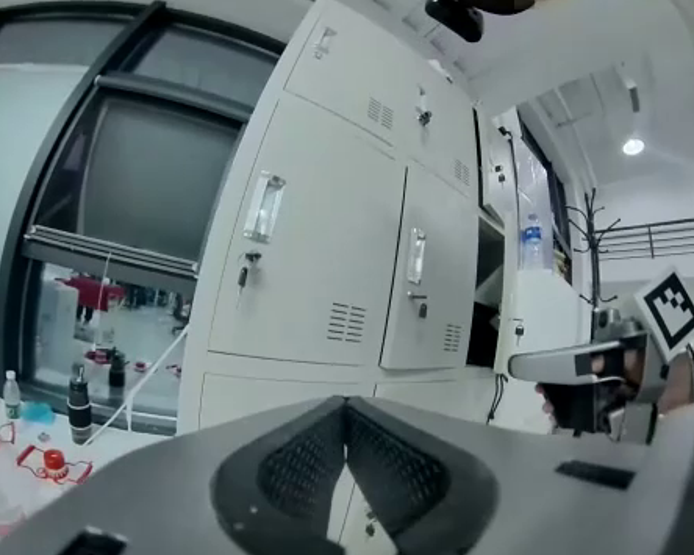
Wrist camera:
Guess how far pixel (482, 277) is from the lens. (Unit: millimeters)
851 mm
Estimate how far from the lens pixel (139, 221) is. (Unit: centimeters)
83.9 cm
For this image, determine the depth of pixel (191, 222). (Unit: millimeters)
950 mm
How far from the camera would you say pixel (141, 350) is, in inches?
32.9 in
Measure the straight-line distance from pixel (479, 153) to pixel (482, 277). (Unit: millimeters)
450 mm
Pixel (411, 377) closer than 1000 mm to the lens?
Yes
